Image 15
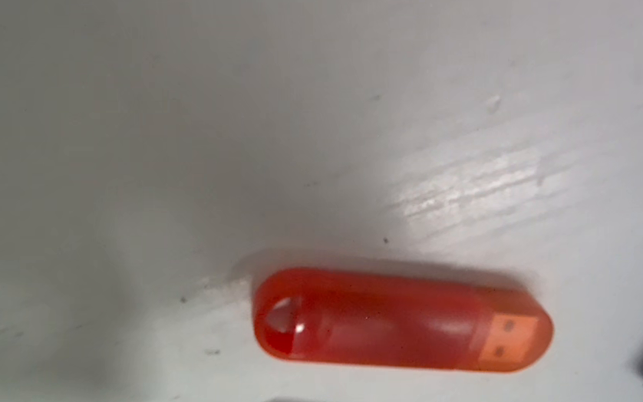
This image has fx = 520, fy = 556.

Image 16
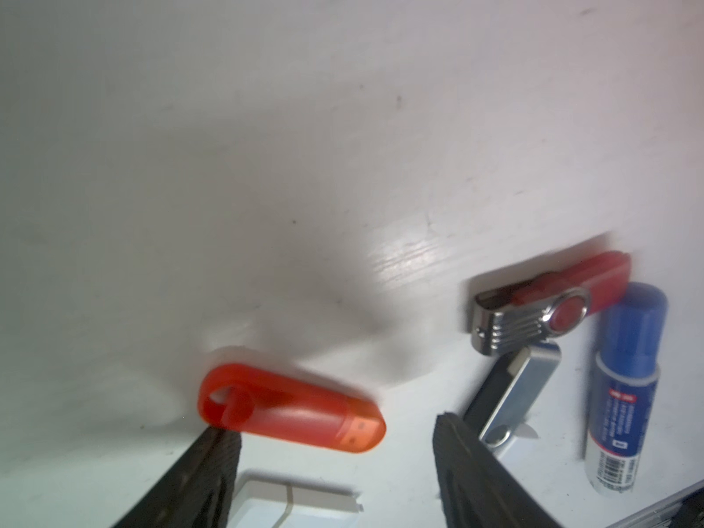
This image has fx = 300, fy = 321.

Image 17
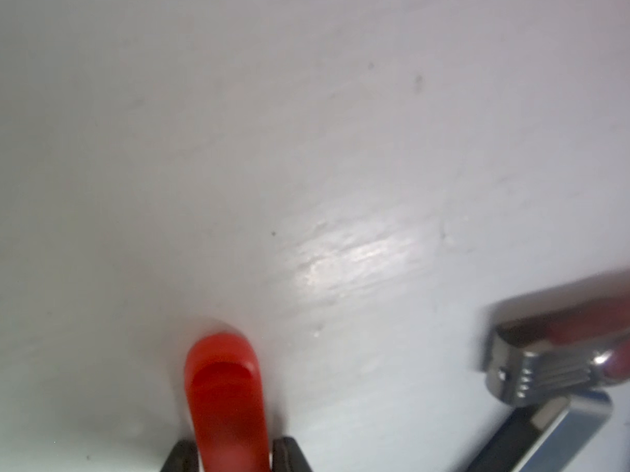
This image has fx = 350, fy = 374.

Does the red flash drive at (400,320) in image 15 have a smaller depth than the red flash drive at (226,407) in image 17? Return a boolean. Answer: False
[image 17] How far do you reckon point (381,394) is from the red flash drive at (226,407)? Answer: 4.2 cm.
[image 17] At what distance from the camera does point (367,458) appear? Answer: 10.4 cm.
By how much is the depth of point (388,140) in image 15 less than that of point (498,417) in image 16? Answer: 2.2 cm.
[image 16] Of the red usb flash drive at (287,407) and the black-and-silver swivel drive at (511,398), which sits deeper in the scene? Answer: The black-and-silver swivel drive.
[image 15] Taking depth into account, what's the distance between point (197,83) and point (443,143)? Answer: 4.4 cm.
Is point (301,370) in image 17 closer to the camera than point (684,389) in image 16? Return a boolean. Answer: True
